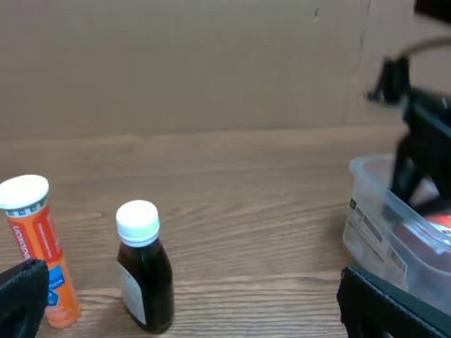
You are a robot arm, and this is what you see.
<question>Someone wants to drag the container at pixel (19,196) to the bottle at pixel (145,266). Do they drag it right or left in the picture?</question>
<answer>right</answer>
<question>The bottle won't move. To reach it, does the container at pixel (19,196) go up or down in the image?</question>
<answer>down</answer>
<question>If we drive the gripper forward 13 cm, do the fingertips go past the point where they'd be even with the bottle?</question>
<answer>Yes.</answer>
